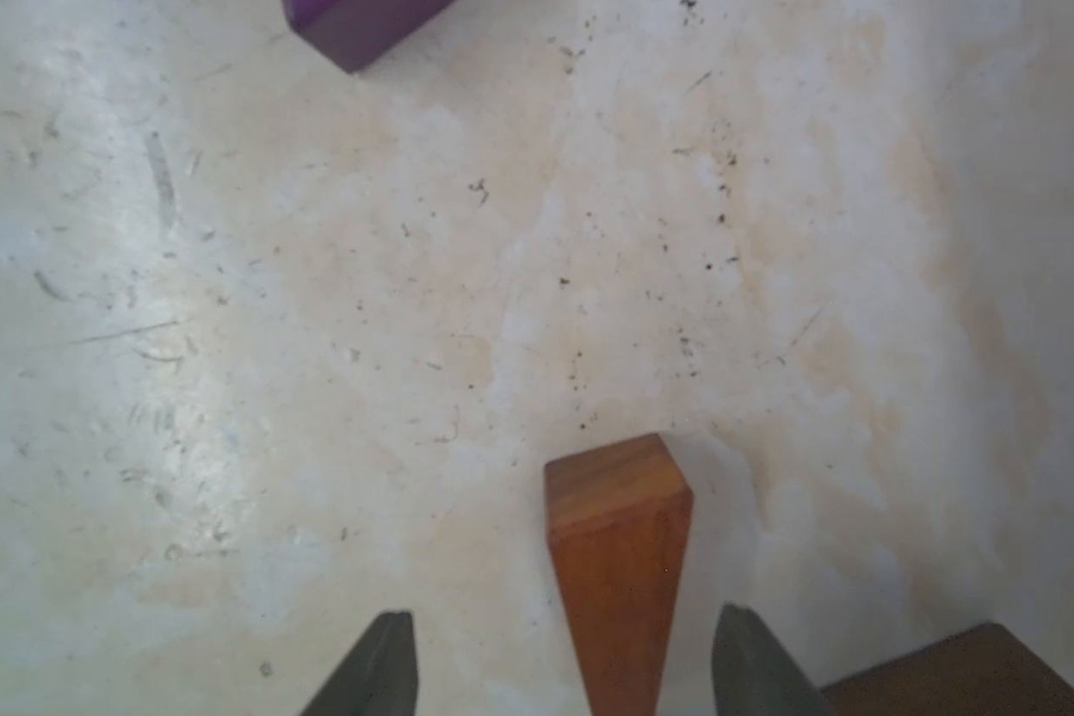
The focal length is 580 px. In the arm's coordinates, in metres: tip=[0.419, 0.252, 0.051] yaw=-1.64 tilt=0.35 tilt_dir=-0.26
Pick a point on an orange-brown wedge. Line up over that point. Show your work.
Orange-brown wedge: pixel (617, 569)
Spot straight below the gripper: (570, 595)
Error right in the image ≈ 0.009 m
Error up in the image ≈ 0.004 m
Image right, in the arm's axes = (cos(yaw), sin(yaw)) = (cos(-1.64), sin(-1.64)) = (-0.069, -0.998)
Image up, in the arm's axes = (-sin(yaw), cos(yaw)) = (0.998, -0.069)
Move = error right · image right + error up · image up = 0.009 · (-0.069, -0.998) + 0.004 · (0.998, -0.069) = (0.003, -0.009) m
New position = tip + move = (0.419, 0.252) + (0.003, -0.009) = (0.422, 0.243) m
Length of the move = √(0.003² + (-0.009)²) = 0.009 m
Lined up to begin with (within 0.02 m)? 0.009 < 0.02, so yes
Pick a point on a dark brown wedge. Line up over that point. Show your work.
Dark brown wedge: pixel (970, 704)
Spot straight below the gripper: (570, 595)
Error right in the image ≈ 0.089 m
Error up in the image ≈ -0.036 m
Image right, in the arm's axes = (cos(yaw), sin(yaw)) = (cos(-1.64), sin(-1.64)) = (-0.069, -0.998)
Image up, in the arm's axes = (-sin(yaw), cos(yaw)) = (0.998, -0.069)
Move = error right · image right + error up · image up = 0.089 · (-0.069, -0.998) + (-0.036) · (0.998, -0.069) = (-0.042, -0.086) m
New position = tip + move = (0.419, 0.252) + (-0.042, -0.086) = (0.377, 0.166) m
Length of the move = √((-0.042)² + (-0.086)²) = 0.096 m
Lined up to begin with (within 0.02 m)? 0.096 ≥ 0.02, so no
